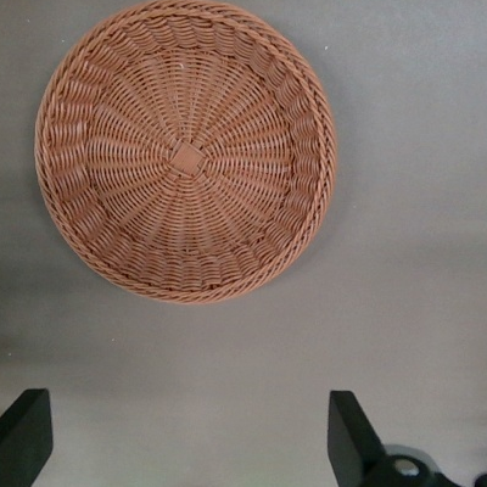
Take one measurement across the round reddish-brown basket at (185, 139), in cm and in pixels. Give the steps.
Actual size ≈ 29.0 cm
Edge pixels: (35, 150), (335, 150)
Size in pixels = 335 - 35 = 300 px
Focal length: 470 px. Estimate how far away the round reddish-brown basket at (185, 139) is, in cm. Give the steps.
Distance = focal length × actual size / size in pixels = 470 × 29.0 / 300 = 45.4 cm
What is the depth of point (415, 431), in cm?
60.5
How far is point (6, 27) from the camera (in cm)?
47.4
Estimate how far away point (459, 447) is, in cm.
61.0
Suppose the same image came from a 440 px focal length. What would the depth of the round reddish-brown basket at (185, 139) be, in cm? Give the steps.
Distance = focal length × actual size / size in pixels = 440 × 29.0 / 300 = 42.5 cm
